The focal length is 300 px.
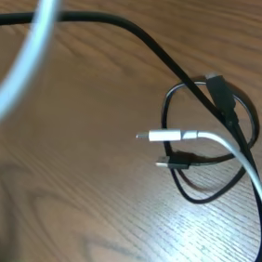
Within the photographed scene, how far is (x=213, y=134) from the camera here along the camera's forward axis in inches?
11.64

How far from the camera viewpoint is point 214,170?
0.966ft

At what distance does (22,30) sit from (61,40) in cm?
9.0

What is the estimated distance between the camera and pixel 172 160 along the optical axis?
319 millimetres

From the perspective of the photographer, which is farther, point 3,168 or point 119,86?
point 3,168

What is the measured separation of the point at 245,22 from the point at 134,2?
5.21 inches

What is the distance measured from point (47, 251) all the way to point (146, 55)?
30.0 cm

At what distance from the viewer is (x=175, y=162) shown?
1.043 ft

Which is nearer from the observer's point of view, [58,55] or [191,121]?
[191,121]

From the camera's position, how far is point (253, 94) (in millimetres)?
275

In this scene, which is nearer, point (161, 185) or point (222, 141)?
point (222, 141)

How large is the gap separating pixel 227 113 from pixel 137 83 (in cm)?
10.8

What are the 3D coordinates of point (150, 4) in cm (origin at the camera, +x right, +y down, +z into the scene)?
(2.1, -14.3, 33.6)

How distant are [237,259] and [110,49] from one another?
264 millimetres

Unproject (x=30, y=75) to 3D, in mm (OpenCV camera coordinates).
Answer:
(-149, -83, 447)

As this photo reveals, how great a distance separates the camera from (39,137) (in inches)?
17.11

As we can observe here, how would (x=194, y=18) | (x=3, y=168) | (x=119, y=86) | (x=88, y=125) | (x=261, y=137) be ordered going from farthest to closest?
(x=3, y=168)
(x=88, y=125)
(x=119, y=86)
(x=194, y=18)
(x=261, y=137)

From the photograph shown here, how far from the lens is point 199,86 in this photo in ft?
1.00

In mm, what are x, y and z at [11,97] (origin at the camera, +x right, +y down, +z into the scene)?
(-189, -52, 472)

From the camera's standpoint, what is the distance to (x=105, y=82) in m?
0.37

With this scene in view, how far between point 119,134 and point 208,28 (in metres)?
0.15

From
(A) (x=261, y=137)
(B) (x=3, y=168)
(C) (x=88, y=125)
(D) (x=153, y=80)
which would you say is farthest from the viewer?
(B) (x=3, y=168)

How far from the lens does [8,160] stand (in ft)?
1.56
